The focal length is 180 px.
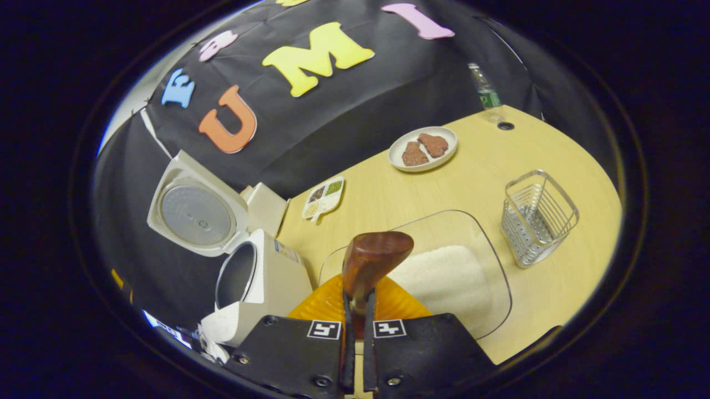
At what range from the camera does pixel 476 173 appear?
30.1 centimetres

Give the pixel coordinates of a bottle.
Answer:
[486,91]

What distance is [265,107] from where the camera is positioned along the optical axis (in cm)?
52.7

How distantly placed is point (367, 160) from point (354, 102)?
0.825 feet

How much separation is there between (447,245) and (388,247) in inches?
8.62

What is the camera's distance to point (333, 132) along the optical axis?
604mm

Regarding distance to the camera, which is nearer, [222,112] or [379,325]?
[379,325]

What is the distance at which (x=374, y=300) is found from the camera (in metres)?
0.093

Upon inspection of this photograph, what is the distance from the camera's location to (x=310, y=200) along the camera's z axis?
603 mm

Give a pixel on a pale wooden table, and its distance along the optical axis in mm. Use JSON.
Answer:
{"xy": [455, 183], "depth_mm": 321}

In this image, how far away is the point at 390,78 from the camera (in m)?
0.458

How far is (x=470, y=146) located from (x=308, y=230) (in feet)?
1.706

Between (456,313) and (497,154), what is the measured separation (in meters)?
0.366

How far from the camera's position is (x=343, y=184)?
22.64 inches

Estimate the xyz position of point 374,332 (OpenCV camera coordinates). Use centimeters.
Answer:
(0.8, 6.6, 5.9)

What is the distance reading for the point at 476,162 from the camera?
31.7 cm

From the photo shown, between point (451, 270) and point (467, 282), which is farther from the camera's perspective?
point (451, 270)

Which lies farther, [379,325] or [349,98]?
[349,98]

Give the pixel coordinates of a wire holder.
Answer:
(537,217)

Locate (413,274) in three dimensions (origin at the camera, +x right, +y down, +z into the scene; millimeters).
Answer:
(88, 124, 242)
